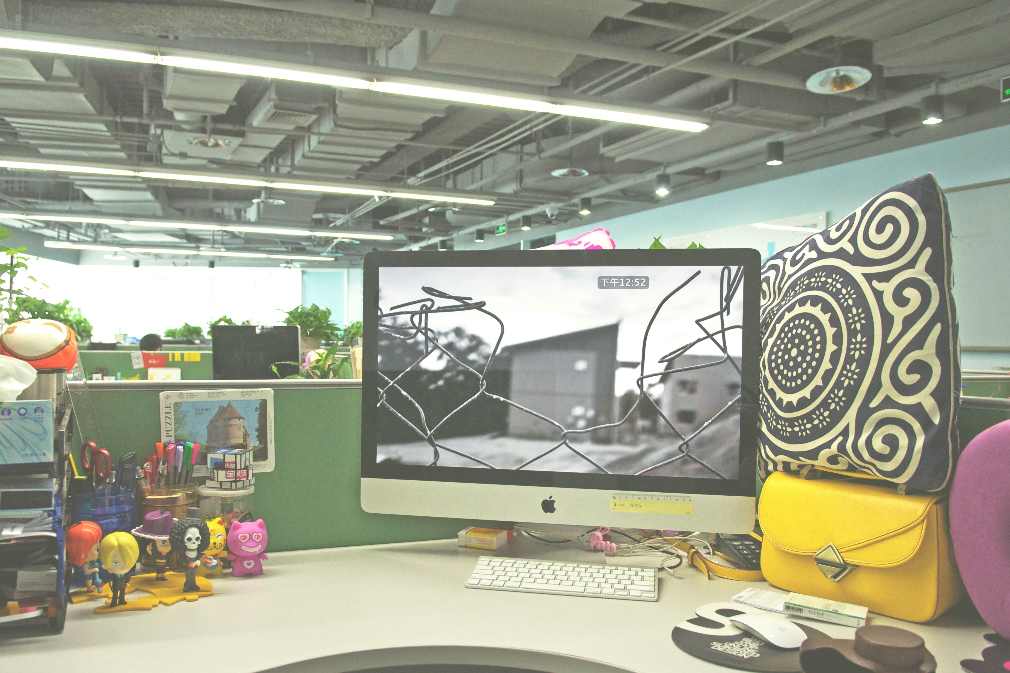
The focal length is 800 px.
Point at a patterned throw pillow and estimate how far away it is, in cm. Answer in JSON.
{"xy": [864, 345], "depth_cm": 111.8}
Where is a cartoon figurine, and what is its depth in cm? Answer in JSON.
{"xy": [189, 546], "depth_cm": 116.9}
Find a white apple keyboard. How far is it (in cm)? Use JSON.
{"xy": [565, 578], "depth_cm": 123.1}
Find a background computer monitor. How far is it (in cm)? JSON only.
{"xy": [562, 386], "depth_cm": 131.0}
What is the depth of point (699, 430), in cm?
127.0
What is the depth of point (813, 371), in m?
1.180
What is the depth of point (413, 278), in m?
1.354
